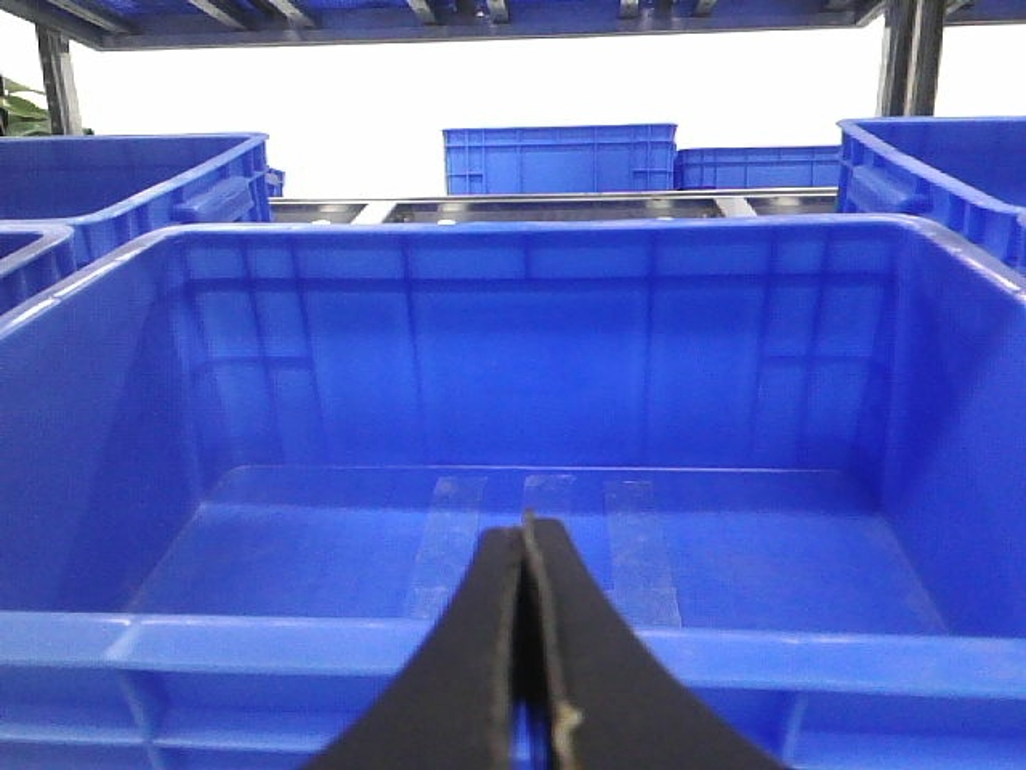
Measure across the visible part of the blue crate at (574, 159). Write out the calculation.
Real size ≈ 42.1 cm
Opposite edges: (446, 162), (672, 156)
Apparent size = √((672 - 446)² + (162 - 156)²) = 226 px
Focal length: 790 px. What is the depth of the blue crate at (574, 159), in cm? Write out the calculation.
Distance from the camera = focal length × real size / apparent size = 790 × 42.1 / 226 = 147.2 cm
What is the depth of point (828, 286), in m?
0.441
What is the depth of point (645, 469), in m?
0.499
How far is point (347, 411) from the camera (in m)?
0.495
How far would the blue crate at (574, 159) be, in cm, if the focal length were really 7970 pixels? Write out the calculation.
Distance from the camera = focal length × real size / apparent size = 7970 × 42.1 / 226 = 1484.7 cm
